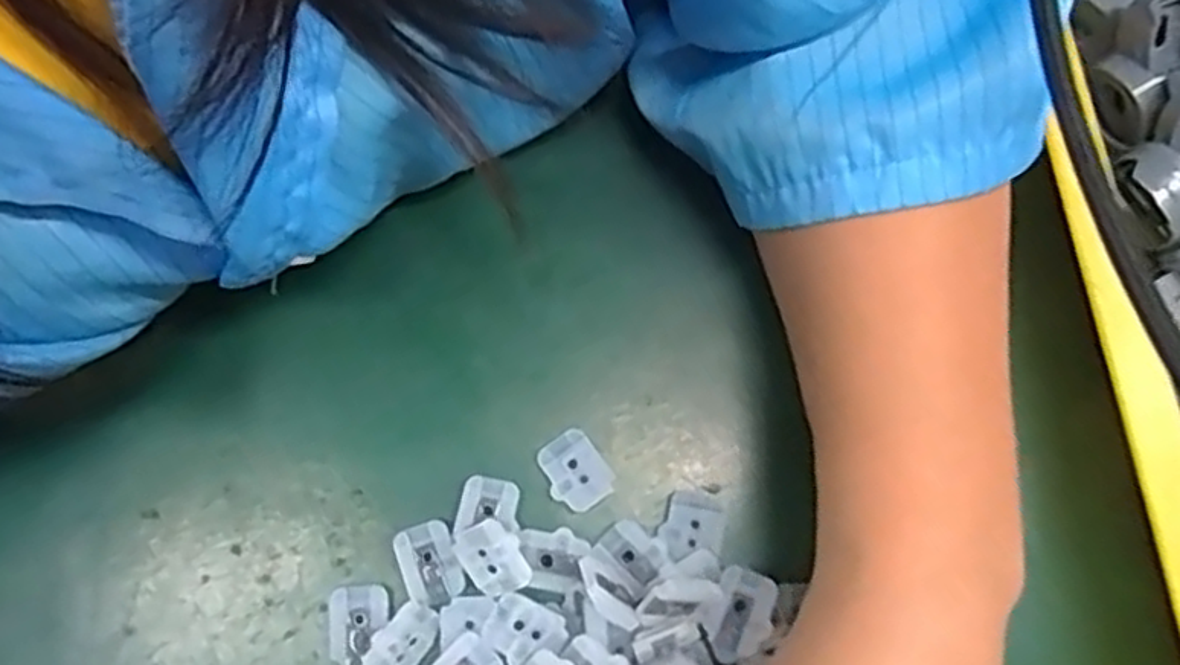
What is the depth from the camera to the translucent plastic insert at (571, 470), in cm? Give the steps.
Opposite edges: (550, 441), (597, 504)
Actual span across the view: about 2.2 cm
Apparent span = sqrt((597 - 550)^2 + (504 - 441)^2) = 79 px
Focal length: about 930 px
Depth = focal length * actual span / apparent span = 930 * 2.2 / 79 = 25.9 cm
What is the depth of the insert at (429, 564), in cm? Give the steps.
Opposite edges: (415, 525), (443, 605)
Actual span across the view: about 2.3 cm
Apparent span = sqrt((443 - 415)^2 + (605 - 525)^2) = 85 px
Depth = focal length * actual span / apparent span = 930 * 2.3 / 85 = 25.2 cm
